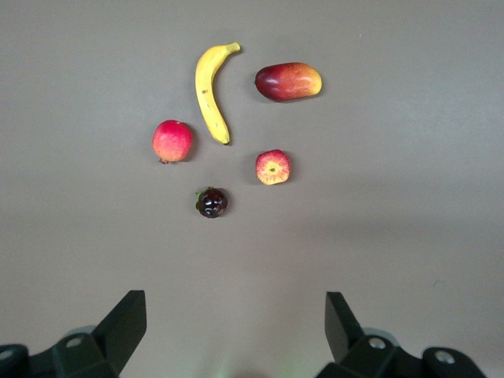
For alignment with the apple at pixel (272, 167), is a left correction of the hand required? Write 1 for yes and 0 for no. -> 0
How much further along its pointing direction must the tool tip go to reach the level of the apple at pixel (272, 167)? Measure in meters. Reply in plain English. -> Looking down the gripper's axis, the fingertips are behind the apple at pixel (272, 167) by 0.408 m.
